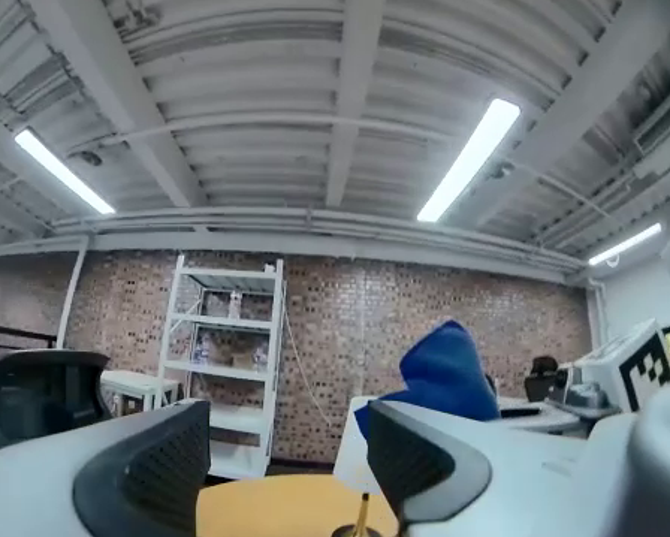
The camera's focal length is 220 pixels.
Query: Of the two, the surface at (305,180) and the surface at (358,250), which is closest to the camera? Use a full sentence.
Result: Checking the surface at (305,180) against the surface at (358,250), the one with less depth is the surface at (305,180).
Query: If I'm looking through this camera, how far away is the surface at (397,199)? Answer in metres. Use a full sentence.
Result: Measured from the camera, the surface at (397,199) is 2.60 meters away.
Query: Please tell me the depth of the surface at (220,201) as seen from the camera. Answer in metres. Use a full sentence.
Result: From the lens, the surface at (220,201) is about 2.53 meters away.
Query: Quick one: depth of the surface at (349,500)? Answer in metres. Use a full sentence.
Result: The estimated depth of the surface at (349,500) from the camera is 0.52 meters.
